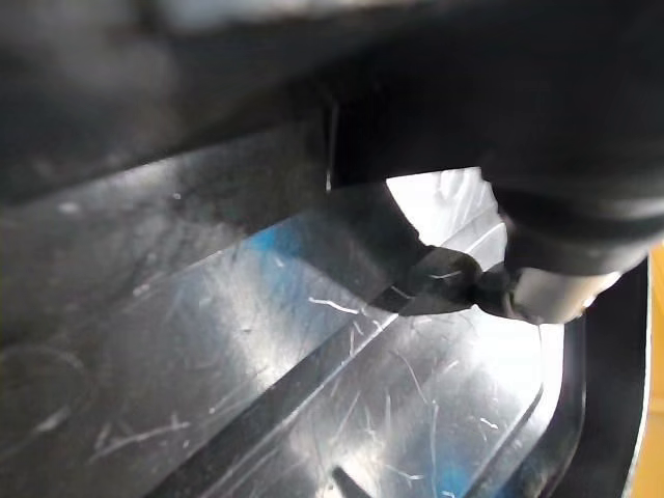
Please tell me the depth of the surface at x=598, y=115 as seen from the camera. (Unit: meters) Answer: 0.040 m.
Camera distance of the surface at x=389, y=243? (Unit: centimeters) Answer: 9.3 cm.
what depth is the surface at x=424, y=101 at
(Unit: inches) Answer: 2.1 in.
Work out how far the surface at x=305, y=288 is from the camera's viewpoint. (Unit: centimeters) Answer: 6.9 cm.
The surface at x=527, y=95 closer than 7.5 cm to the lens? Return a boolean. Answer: True
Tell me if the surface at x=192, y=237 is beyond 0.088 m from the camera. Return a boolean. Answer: False
